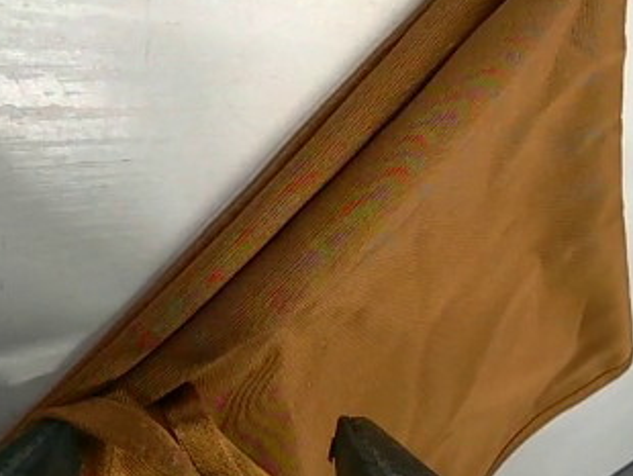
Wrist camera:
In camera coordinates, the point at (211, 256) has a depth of 15.2 centimeters.
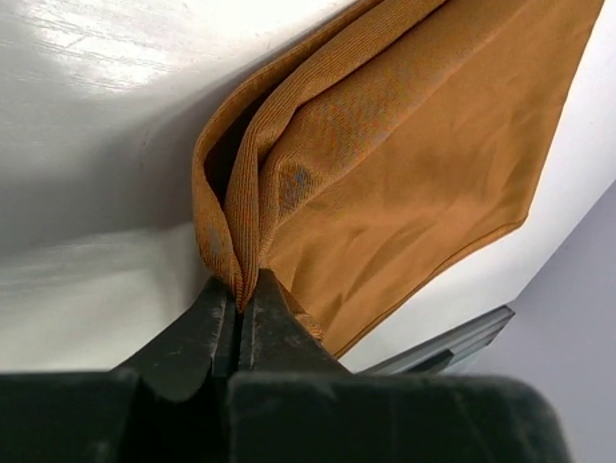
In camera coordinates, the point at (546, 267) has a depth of 74.1 centimeters.
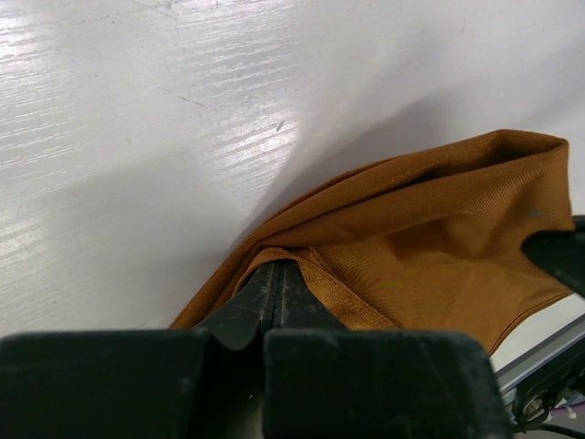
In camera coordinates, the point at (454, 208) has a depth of 12.7 centimeters.
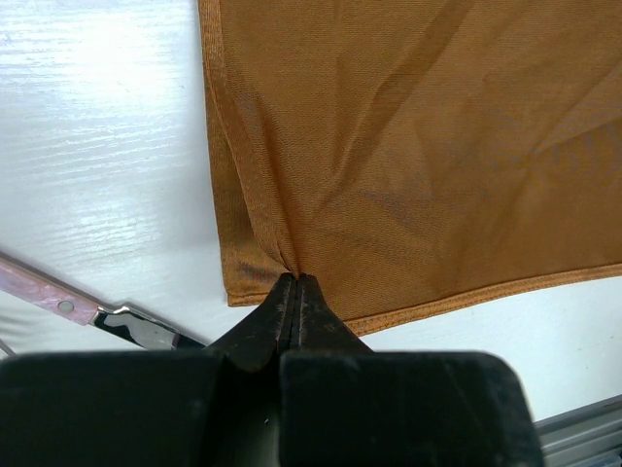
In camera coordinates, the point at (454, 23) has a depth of 17.7 centimeters.
